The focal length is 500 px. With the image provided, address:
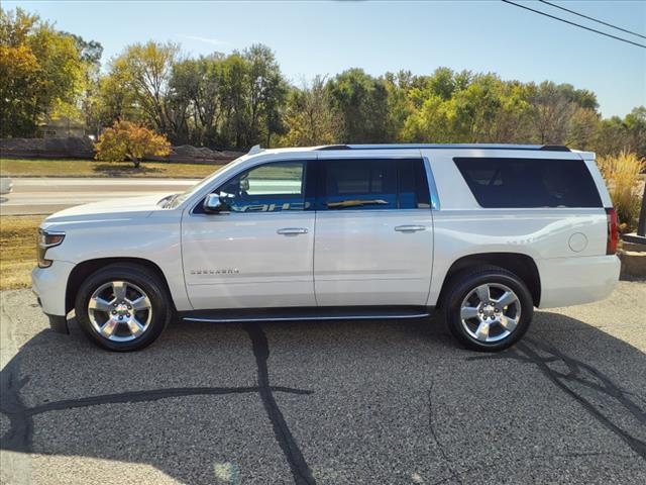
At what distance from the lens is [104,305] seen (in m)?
4.38

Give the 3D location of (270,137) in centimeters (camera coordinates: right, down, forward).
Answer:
(-579, -1141, 5406)

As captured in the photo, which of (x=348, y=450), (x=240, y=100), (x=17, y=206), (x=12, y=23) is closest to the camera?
(x=348, y=450)

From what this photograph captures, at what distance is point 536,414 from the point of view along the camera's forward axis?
3.44 m

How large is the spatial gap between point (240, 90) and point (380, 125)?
1523cm

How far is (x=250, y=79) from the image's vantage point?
52.5 meters

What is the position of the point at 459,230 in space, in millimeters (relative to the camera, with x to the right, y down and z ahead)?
(1220, -104, 4418)

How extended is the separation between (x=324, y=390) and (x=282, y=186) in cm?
189

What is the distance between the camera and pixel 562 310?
5.82 metres

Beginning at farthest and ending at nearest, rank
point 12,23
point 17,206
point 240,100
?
point 240,100
point 12,23
point 17,206

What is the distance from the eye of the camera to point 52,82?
1793 inches

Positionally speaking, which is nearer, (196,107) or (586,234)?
(586,234)

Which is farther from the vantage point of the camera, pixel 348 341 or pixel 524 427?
pixel 348 341

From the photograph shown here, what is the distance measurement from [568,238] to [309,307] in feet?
8.03

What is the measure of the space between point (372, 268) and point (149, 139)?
3357 cm

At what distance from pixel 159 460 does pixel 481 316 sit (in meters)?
2.96

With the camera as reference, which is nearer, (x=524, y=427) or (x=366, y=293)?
(x=524, y=427)

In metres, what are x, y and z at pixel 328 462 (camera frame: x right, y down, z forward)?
(0.03, 1.29, 2.90)

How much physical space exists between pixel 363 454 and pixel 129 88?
5555 cm

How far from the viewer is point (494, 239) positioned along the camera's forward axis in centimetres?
445

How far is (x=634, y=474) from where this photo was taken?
2807mm

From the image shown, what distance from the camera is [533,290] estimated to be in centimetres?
472

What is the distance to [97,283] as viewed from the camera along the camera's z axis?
4324 millimetres
